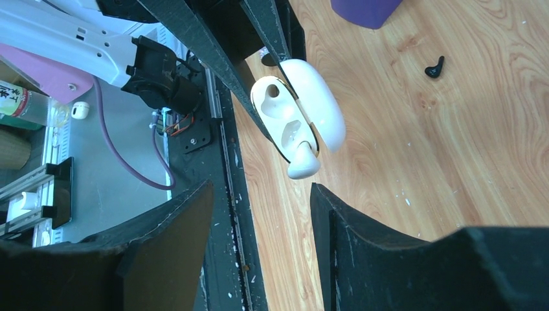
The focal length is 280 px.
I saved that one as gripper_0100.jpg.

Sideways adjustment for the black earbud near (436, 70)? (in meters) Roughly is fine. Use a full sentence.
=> Measured left/right from the fingertips, the black earbud near (436, 70) sits 0.21m to the right.
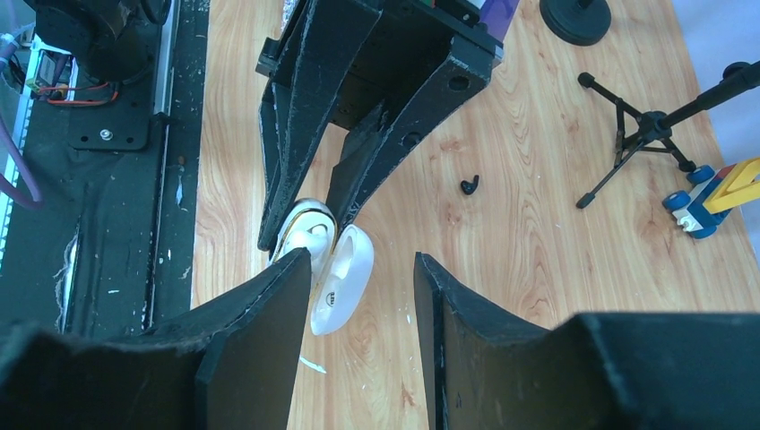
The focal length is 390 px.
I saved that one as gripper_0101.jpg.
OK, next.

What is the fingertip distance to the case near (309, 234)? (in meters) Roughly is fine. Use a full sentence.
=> Distance from the claw tips to the case near (309, 234) is estimated at 0.03m.
